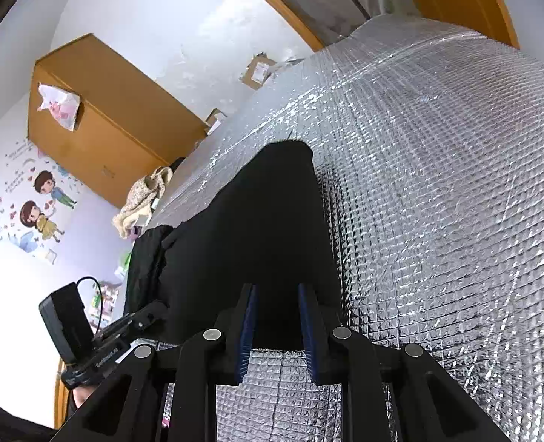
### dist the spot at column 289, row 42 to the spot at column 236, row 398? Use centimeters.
154.0 cm.

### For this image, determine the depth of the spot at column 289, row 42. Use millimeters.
1090 mm.

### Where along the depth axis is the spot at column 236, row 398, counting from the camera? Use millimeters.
122 mm.

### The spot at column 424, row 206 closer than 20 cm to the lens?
Yes.

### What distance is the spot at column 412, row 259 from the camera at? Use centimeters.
10.0 cm.

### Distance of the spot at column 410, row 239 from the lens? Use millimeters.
106 mm.

